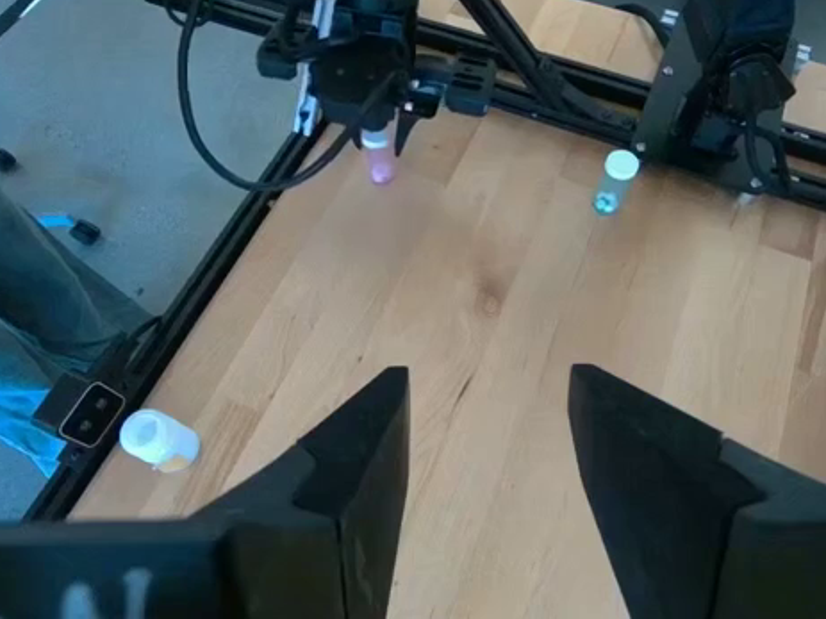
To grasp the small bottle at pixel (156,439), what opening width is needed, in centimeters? 3 cm.
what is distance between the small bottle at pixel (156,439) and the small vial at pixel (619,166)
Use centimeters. 41 cm.
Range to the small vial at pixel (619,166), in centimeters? 48 cm.
